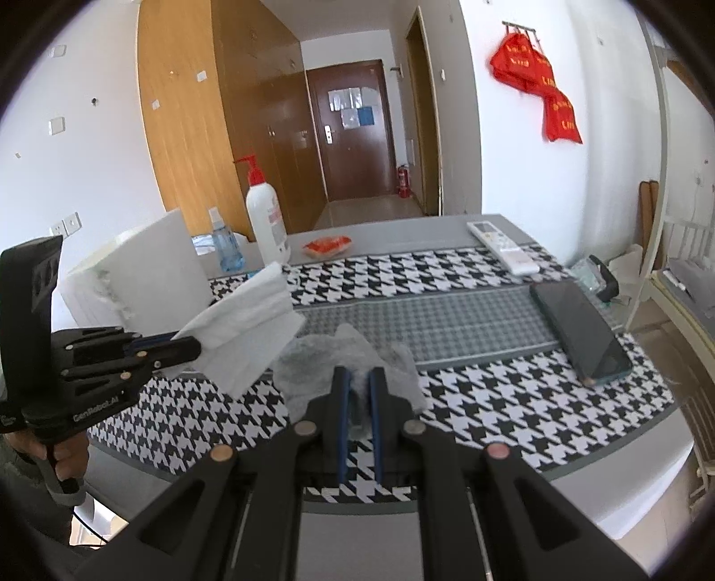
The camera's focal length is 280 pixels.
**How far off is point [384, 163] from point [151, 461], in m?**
3.899 meters.

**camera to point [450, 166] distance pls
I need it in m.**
1.593 meters.

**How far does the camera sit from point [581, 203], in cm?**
112.3 centimeters.

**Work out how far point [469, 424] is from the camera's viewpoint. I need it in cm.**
18.4 centimeters.

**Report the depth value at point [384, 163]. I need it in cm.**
341.4 centimeters.

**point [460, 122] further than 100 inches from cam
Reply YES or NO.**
NO.

